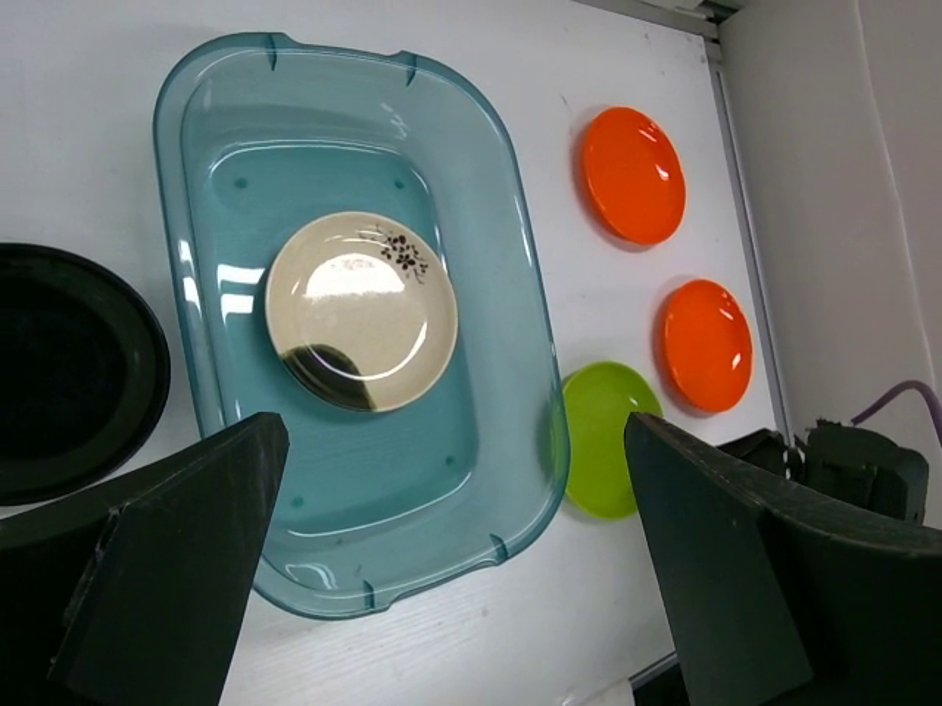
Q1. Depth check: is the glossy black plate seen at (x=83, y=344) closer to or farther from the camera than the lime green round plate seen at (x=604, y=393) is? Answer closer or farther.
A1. closer

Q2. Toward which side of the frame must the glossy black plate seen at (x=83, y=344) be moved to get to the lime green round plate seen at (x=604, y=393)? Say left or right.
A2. right

